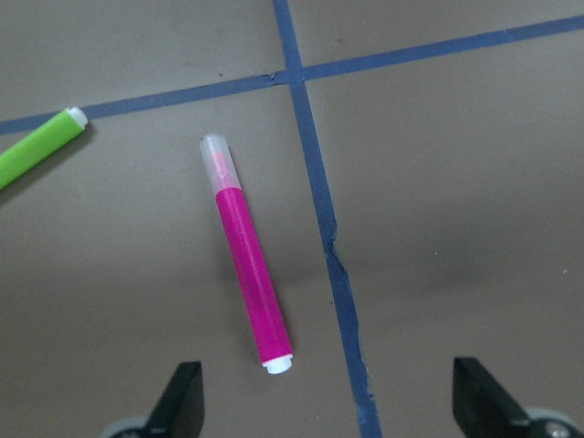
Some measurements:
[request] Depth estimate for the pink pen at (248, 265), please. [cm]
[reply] 21.0cm
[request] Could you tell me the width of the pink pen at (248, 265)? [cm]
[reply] 1.6cm
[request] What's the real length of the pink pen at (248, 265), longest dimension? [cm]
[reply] 13.8cm
